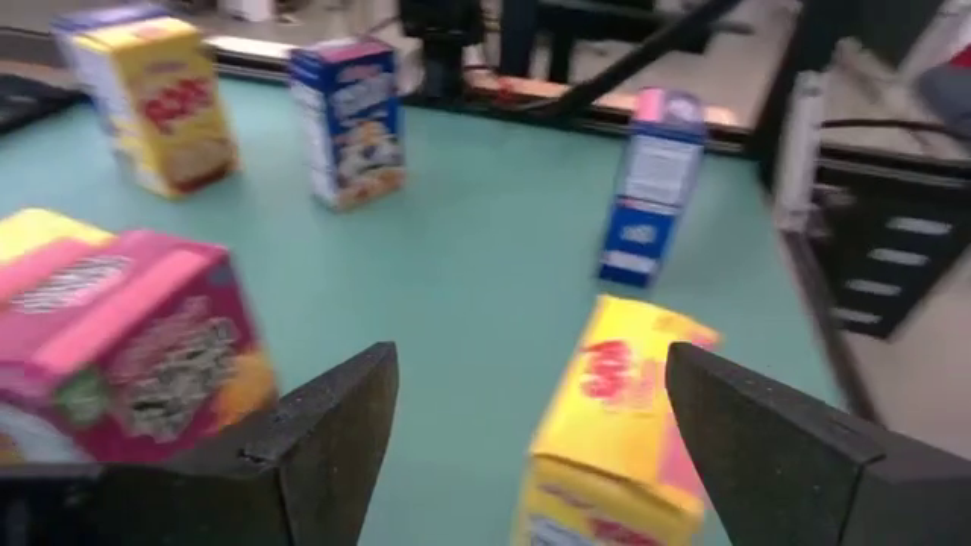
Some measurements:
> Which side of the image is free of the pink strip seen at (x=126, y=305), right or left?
right
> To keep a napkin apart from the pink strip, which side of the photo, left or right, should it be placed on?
right
